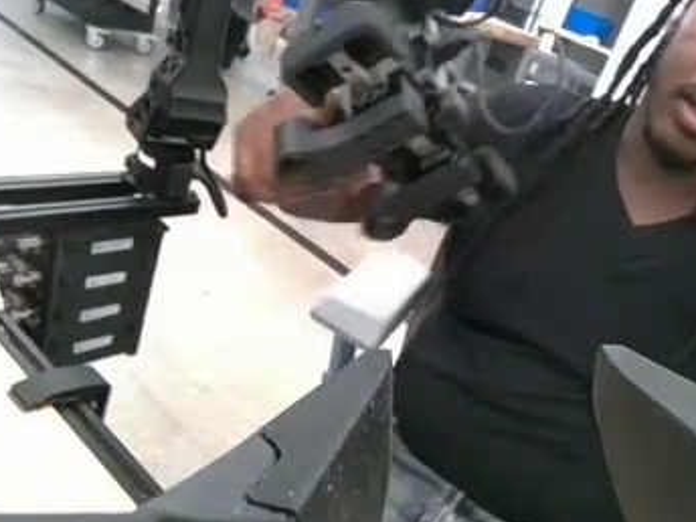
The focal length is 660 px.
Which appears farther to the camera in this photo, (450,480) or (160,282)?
(160,282)

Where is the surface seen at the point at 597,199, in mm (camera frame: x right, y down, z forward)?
(261, -64, 656)

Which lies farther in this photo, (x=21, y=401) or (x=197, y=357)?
(x=197, y=357)

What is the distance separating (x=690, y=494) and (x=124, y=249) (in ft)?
2.382

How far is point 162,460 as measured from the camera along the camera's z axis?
1533 mm

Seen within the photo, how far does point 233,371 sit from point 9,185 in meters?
1.243

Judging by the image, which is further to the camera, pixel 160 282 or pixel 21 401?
pixel 160 282

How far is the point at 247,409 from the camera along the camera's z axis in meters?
1.757

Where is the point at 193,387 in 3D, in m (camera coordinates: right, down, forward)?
(-0.394, 0.329, 1.773)

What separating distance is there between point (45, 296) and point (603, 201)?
581 millimetres

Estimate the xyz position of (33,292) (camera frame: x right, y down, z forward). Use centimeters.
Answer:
(-31.4, 3.2, 70.5)

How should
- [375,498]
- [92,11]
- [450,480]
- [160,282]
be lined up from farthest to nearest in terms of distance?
[92,11], [160,282], [450,480], [375,498]

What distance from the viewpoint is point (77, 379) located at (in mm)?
502

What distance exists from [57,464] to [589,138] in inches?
21.78

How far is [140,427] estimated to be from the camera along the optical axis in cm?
160.2

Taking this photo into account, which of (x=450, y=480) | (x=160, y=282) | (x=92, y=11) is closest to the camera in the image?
(x=450, y=480)

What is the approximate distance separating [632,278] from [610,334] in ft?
0.212

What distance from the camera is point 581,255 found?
0.663 meters

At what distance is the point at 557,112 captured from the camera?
0.669 metres

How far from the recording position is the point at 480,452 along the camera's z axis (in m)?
0.752

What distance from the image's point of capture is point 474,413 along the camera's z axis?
2.479 feet

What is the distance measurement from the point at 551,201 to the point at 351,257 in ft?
6.727

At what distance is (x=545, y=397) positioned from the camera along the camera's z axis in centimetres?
70.4
